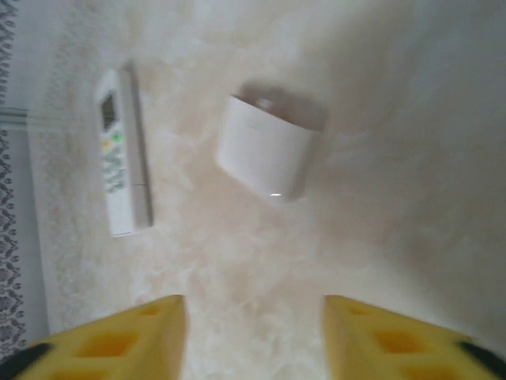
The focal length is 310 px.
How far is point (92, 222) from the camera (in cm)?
36.3
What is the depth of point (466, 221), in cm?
8.8
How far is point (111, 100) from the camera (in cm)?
24.9
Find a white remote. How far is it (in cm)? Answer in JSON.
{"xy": [123, 164], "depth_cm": 23.7}
